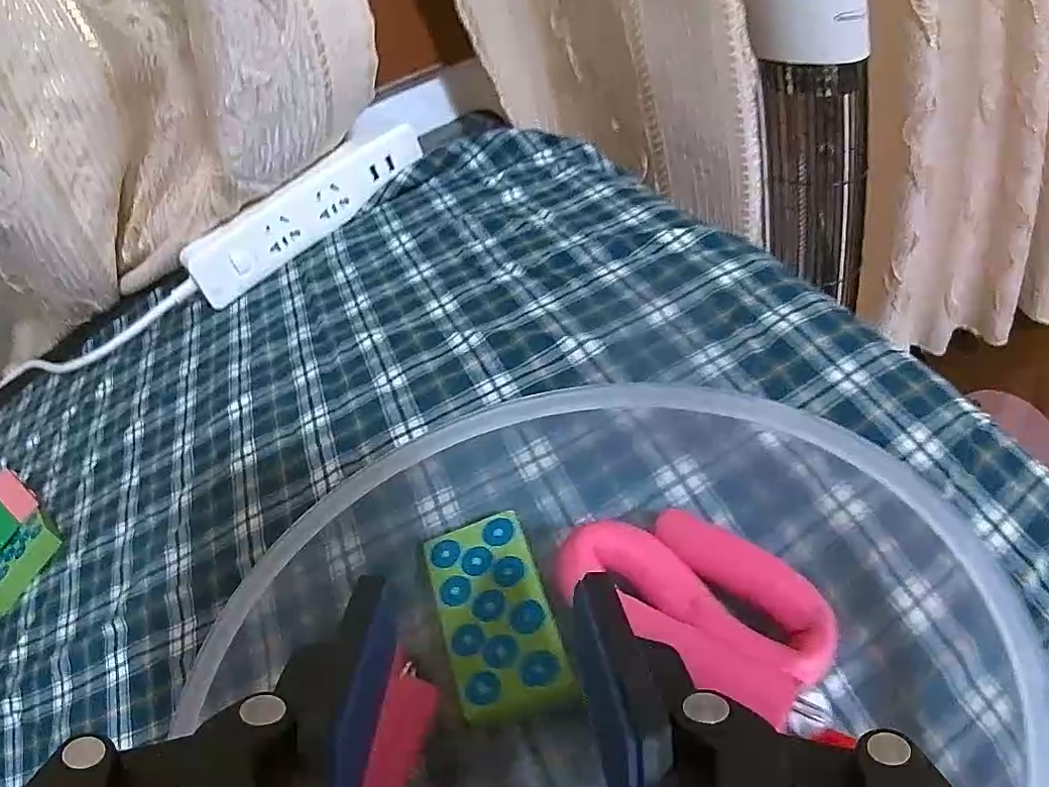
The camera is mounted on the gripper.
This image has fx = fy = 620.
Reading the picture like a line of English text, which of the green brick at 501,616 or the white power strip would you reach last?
The green brick.
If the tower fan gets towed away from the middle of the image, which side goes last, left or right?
Left.
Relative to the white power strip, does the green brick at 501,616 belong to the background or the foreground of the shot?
The foreground.
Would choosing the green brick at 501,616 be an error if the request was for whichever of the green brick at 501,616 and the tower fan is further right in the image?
Yes.
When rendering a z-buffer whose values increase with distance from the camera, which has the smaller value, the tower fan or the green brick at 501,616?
The green brick.
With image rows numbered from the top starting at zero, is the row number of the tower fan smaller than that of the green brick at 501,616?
Yes.
